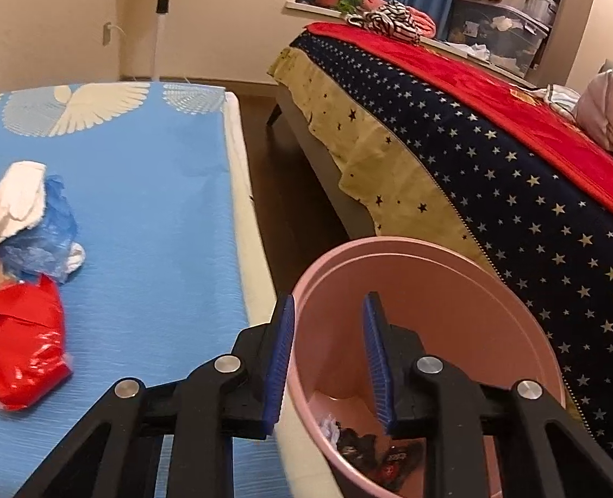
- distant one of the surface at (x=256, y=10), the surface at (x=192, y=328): the surface at (x=256, y=10)
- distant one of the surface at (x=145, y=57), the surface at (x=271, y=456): the surface at (x=145, y=57)
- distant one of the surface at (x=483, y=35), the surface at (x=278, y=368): the surface at (x=483, y=35)
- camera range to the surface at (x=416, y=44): 892 millimetres
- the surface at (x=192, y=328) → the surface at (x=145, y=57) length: 1528 millimetres
